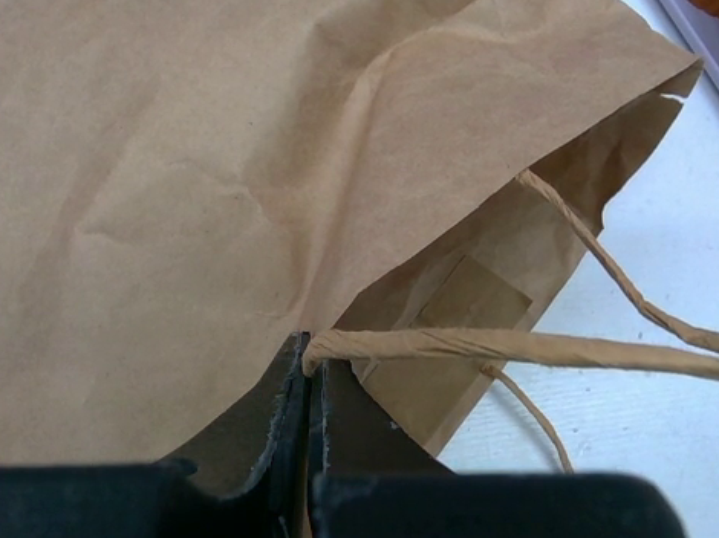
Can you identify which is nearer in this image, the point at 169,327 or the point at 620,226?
the point at 169,327

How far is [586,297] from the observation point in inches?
12.10

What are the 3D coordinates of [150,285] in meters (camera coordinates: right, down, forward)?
(-0.062, 0.005, 0.177)

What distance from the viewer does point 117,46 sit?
0.660 ft

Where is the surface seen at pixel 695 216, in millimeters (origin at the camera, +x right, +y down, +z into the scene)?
(185, -29, 325)

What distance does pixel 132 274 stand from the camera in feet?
0.582

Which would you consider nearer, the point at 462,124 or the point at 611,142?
the point at 462,124

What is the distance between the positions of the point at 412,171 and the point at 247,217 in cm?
5.7

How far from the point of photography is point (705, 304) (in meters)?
0.307

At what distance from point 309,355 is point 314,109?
0.091 meters

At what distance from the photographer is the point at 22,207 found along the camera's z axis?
0.614 feet

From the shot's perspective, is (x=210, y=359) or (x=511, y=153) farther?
(x=210, y=359)

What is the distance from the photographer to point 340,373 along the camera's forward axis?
4.52 inches

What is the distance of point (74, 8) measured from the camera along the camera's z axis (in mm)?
208

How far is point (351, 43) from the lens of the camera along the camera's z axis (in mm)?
189

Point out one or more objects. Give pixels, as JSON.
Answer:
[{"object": "string handle starts", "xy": [335, 344]}]

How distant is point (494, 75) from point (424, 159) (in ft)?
0.126

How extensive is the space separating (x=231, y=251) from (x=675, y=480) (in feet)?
0.761
